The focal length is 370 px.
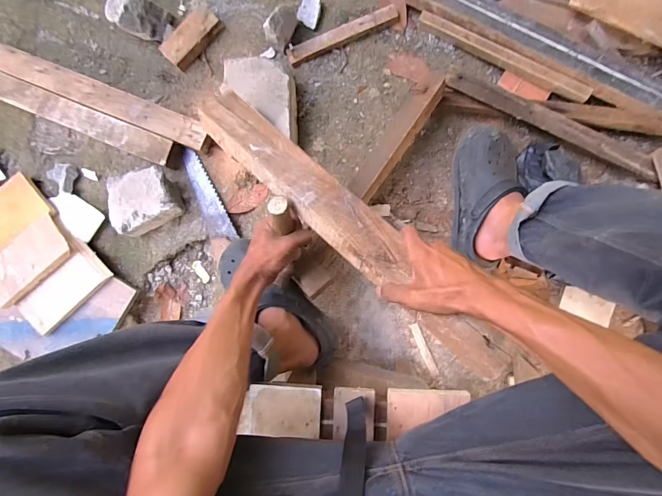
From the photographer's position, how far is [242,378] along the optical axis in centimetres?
39.7

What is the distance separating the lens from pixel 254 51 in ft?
2.747

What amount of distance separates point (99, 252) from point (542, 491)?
0.879m

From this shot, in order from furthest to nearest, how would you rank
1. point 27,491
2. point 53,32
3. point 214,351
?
point 53,32, point 214,351, point 27,491

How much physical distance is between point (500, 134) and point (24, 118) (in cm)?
102.2

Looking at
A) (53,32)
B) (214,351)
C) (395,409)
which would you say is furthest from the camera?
(53,32)

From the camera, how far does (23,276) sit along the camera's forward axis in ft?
2.543

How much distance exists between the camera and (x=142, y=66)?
0.849 meters

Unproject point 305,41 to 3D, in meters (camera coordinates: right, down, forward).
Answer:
(-0.051, -0.425, 0.789)

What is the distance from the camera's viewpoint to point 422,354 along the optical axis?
751mm

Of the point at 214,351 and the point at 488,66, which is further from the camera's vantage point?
the point at 488,66

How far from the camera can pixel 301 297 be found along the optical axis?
65.2 cm

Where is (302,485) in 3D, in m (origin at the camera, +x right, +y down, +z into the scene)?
(-0.027, 0.231, 0.349)

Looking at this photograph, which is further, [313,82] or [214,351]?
[313,82]

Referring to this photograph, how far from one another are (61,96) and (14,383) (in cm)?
72.0

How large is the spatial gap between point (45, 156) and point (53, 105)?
0.377 feet

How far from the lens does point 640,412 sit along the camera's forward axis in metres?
0.256

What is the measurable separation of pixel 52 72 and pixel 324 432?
3.020ft

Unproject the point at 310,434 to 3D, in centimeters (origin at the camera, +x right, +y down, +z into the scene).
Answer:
(-2.8, 26.0, 50.3)

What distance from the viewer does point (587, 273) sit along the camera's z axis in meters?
0.466

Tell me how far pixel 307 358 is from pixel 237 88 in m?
0.536

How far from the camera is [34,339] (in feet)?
2.622

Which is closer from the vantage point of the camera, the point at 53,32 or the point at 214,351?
the point at 214,351
